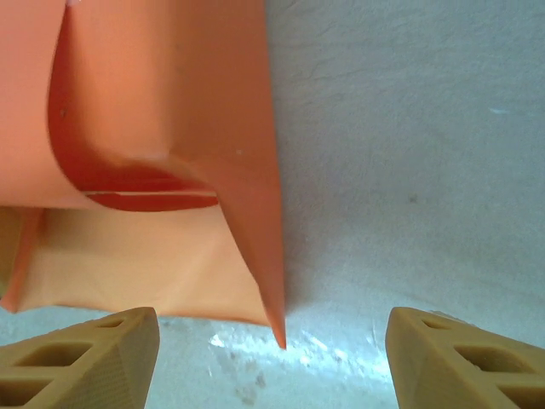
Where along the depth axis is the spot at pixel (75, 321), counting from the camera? 18.7 centimetres
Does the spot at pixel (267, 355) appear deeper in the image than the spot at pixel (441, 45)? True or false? true
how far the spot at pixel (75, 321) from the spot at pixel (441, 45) 21.9 centimetres
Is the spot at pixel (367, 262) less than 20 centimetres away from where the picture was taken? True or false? true
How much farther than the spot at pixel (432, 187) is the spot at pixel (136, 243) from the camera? 4.5 centimetres
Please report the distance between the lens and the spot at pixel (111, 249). 16.8 centimetres
